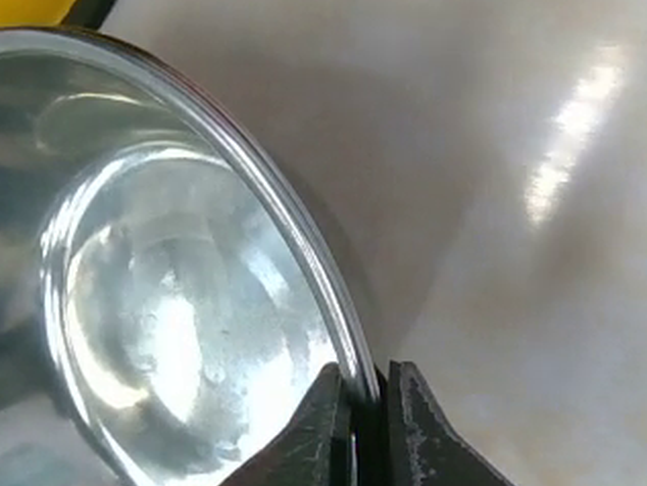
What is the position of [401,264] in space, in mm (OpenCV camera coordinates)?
(19, 5, 189)

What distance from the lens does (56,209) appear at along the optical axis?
0.647 ft

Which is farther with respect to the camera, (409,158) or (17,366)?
(17,366)

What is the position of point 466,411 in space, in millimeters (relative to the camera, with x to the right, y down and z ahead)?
(34, 40, 188)

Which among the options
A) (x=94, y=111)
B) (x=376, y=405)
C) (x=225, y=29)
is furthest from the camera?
(x=225, y=29)

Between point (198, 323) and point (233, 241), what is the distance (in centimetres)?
2.4

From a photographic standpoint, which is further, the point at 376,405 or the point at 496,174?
the point at 496,174

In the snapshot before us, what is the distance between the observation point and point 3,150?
0.596 feet

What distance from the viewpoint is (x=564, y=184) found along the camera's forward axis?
17.1 cm

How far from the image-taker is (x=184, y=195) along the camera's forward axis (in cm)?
18.1

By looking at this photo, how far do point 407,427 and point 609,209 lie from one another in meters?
0.09

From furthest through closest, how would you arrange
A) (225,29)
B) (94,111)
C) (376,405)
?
(225,29), (94,111), (376,405)

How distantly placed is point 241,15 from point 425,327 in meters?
0.09

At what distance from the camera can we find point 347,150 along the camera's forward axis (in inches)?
7.51

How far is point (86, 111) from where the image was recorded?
0.17 m

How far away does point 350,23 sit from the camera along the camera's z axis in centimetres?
18.5

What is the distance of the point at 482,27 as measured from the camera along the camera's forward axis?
17.3cm

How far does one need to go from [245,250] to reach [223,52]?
0.179 feet

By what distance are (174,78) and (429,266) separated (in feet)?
0.26

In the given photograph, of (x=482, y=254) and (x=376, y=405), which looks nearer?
(x=376, y=405)

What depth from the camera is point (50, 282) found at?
20.6cm

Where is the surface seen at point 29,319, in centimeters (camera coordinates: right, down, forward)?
(-7.3, 1.9, 20.7)

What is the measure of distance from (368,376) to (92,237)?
0.10 meters
